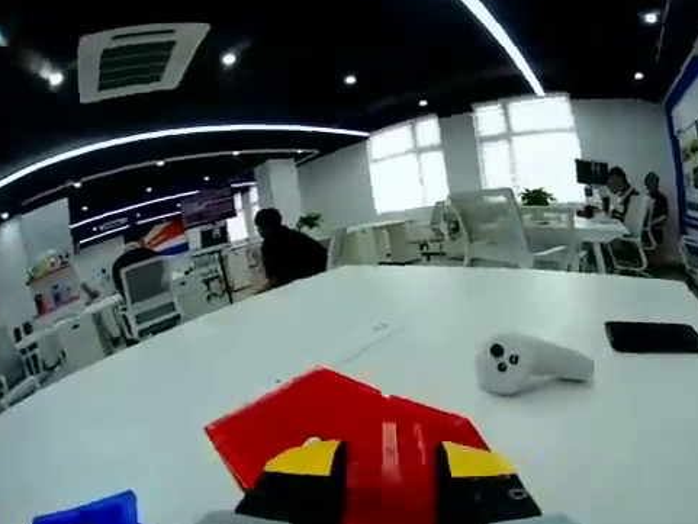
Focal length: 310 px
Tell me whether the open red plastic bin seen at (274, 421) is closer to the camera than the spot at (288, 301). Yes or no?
Yes.
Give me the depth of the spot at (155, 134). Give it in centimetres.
~294.1 centimetres.
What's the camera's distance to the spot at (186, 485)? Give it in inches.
~7.7 inches.
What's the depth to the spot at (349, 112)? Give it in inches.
~171.4 inches.
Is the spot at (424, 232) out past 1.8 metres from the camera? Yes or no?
Yes.
